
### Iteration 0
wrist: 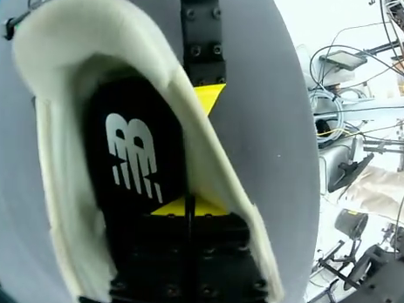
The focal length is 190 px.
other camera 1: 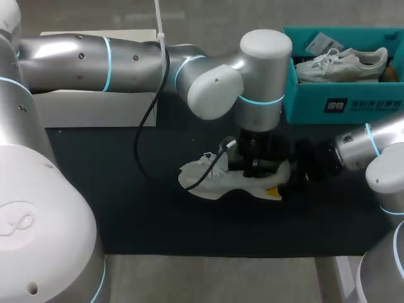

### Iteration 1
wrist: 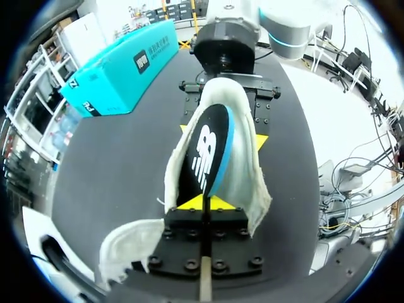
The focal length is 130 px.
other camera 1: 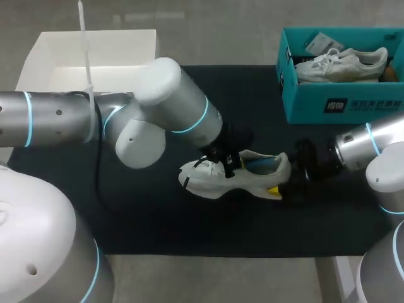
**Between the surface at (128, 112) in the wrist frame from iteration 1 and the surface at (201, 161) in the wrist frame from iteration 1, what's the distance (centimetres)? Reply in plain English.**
It's about 26.4 cm.

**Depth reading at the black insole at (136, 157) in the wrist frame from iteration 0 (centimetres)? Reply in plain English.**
10.4 cm, roughly.

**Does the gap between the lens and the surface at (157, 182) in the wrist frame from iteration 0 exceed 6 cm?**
yes

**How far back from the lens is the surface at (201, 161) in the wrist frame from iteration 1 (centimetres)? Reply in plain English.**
Roughly 12.0 cm from the viewpoint.

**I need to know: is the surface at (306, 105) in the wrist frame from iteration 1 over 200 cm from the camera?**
no

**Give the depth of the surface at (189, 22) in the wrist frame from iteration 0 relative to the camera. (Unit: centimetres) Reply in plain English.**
Depth: 7.7 cm.

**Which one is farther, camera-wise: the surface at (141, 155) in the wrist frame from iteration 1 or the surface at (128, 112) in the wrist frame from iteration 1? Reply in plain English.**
That's the surface at (128, 112) in the wrist frame from iteration 1.

